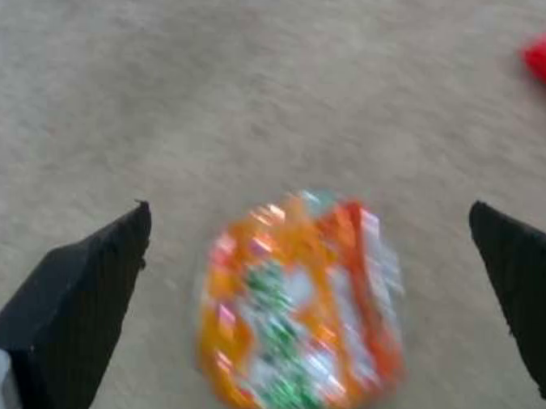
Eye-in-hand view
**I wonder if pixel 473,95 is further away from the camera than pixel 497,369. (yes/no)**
Yes.

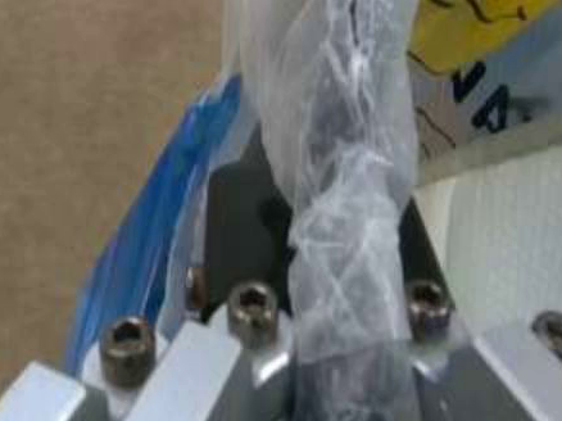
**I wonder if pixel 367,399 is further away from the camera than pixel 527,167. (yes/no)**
No.

